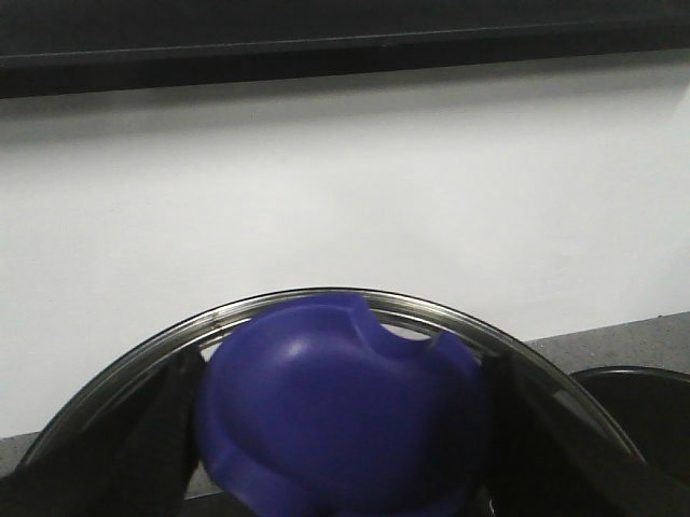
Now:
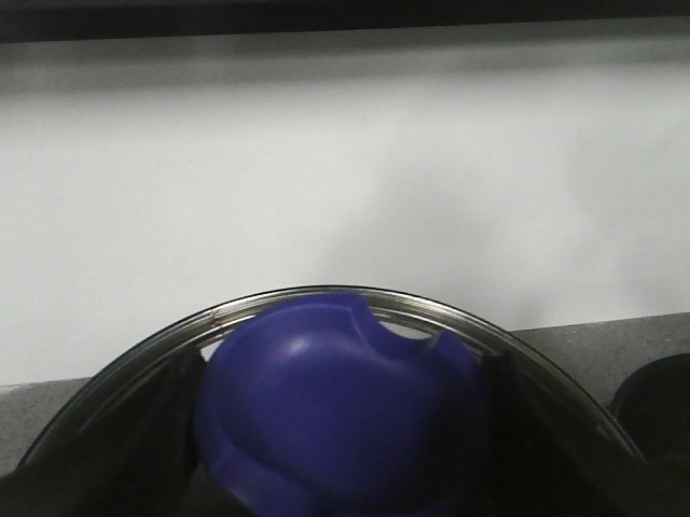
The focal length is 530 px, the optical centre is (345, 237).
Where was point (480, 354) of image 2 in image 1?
moved
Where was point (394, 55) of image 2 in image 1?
[306, 101]
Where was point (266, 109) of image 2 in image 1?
[184, 156]
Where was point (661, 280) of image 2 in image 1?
[581, 297]
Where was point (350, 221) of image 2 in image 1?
[279, 260]
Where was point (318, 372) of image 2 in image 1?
moved
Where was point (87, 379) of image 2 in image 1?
[16, 439]
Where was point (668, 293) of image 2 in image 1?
[590, 309]
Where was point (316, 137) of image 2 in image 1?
[237, 181]
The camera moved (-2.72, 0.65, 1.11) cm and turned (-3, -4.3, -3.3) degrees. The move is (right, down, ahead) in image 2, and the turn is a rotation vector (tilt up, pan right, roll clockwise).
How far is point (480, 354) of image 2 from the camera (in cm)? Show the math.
Same point in image 1: it moved, so can't triangulate
Estimated depth ≈ 17.7 cm
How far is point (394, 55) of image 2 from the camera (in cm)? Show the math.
Same point in image 1: (306, 101)
Lens distortion: small
With the camera's turn undone = (306, 101) rotated by (3, 4.3, 3.3) degrees = (354, 70)
Disparity in x = 354 - 394 = -40 px
Pixels from centre = 354 - 345 = 9 px
Depth = (focal length · move right - pixels from centre · move ahead) / disparity = (530 · (-2.72) - 9 · 1.11) / (-40) = (-1441.6 - 9.99) / (-40) = -1451.59 / (-40) = 36.3 cm
